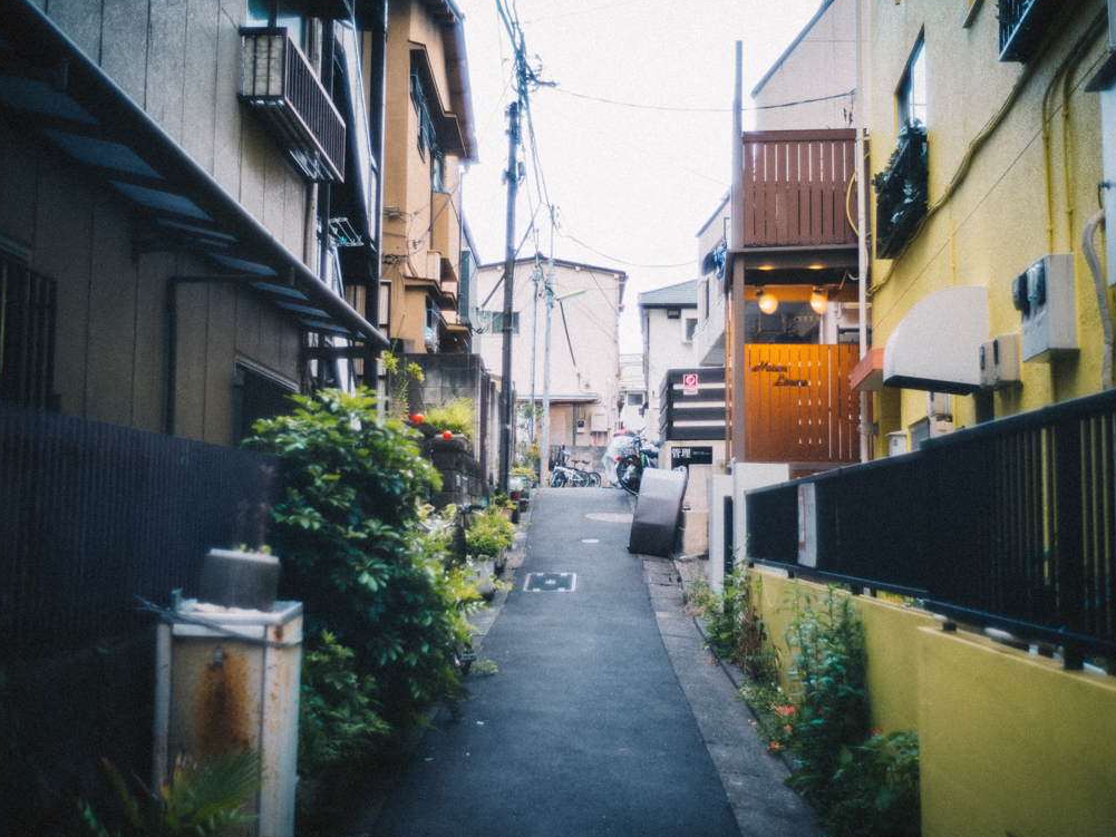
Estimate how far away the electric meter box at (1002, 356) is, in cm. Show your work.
Endpoints: (1000, 334), (1000, 387)
Physical size: about 36.2 cm
Size in the image = 387 - 334 = 53 px
Focal length: about 820 px
Depth = focal length * physical size / size in the image = 820 * 36.2 / 53 = 560.1 cm
